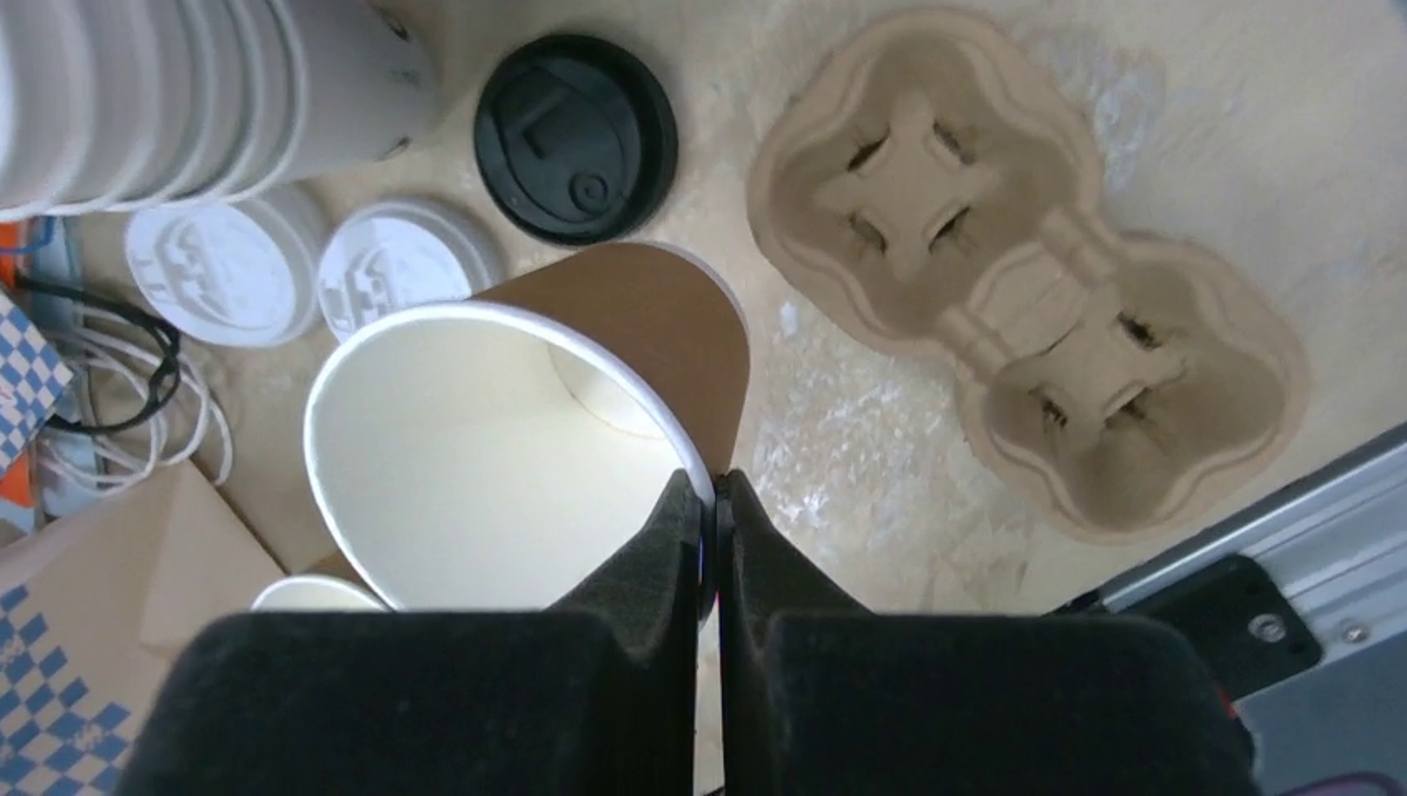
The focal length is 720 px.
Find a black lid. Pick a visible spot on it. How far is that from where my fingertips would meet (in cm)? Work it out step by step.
Where the fingertips would meet: pixel (709, 483), depth ≈ 15.0 cm
Black lid: pixel (573, 125), depth ≈ 29.6 cm
Forward = object depth − fingertip depth = 29.6 − 15.0 = 14.6 cm
Right of the fingertips ≈ -5.8 cm
Down from the fingertips ≈ -13.3 cm
Distance = √(forward² + right² + down²) = √(14.6² + (-5.8)² + (-13.3)²) = 20.6 cm
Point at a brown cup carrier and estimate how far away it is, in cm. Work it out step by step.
Pixel: (929, 224)
Edges: (816, 77), (1229, 490)
Span in pixels = √((1229 − 816)² + (490 − 77)²) = 584 px
Physical span ≈ 21.4 cm
Depth = focal length × physical span ÷ span in pixels = 720 × 21.4 ÷ 584 = 26.4 cm
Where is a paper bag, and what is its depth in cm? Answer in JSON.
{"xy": [153, 564], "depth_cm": 39.1}
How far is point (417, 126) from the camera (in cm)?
31.4
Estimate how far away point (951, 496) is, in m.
0.359
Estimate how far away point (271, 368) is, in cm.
39.3
